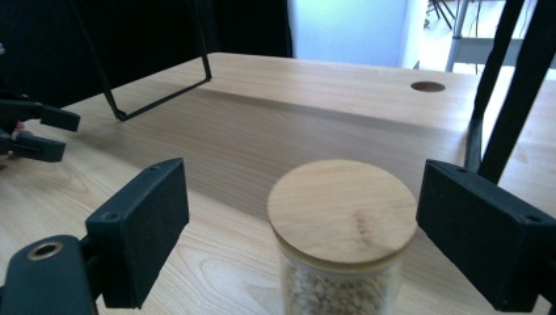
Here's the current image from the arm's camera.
How do the spot at pixel (47, 121) and the spot at pixel (458, 246) compare, which is closer to the camera? Answer: The spot at pixel (458, 246).
please estimate depth for the spot at pixel (219, 88) Answer: 52.4 centimeters.
distance camera the spot at pixel (463, 251) Answer: 7.7 centimeters.
What's the distance from my viewpoint to the spot at pixel (544, 135)? Answer: 31.0 centimeters.
Could you estimate how far the spot at pixel (129, 158) is from the camera? Answer: 34.3 centimeters.
